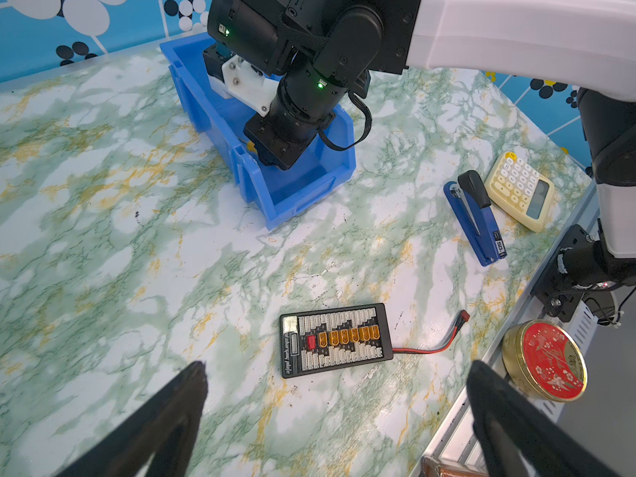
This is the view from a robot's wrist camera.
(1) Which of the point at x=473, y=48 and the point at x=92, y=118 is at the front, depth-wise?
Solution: point at x=473, y=48
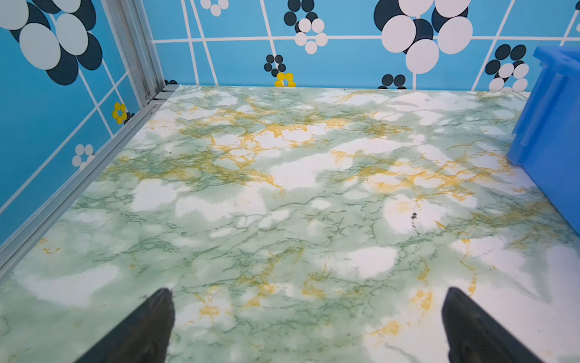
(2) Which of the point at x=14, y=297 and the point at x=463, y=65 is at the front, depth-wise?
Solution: point at x=14, y=297
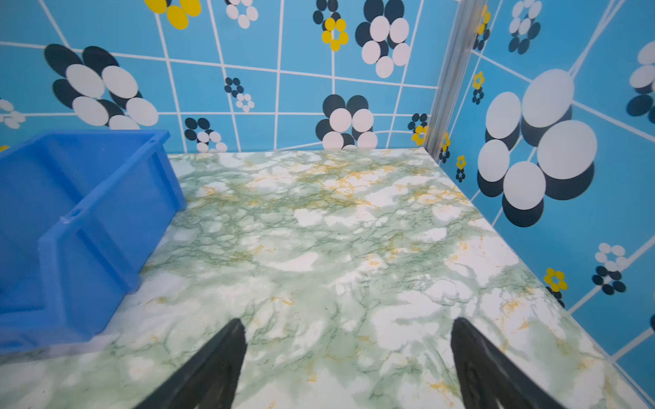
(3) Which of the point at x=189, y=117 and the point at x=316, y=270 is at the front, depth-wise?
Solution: point at x=316, y=270
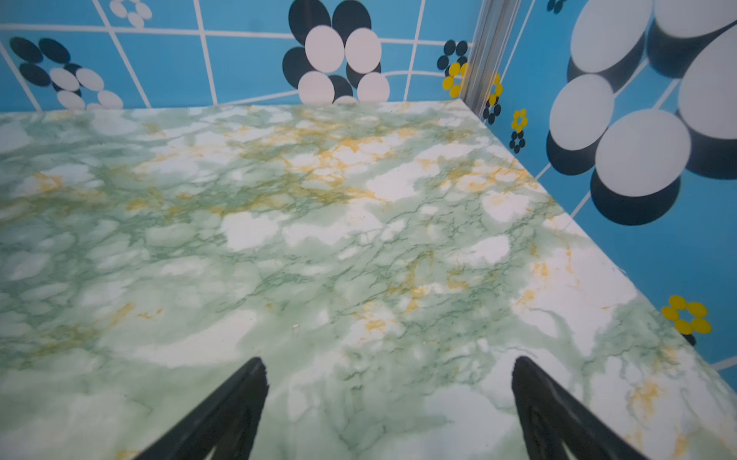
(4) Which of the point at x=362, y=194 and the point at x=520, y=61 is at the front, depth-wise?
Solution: point at x=362, y=194
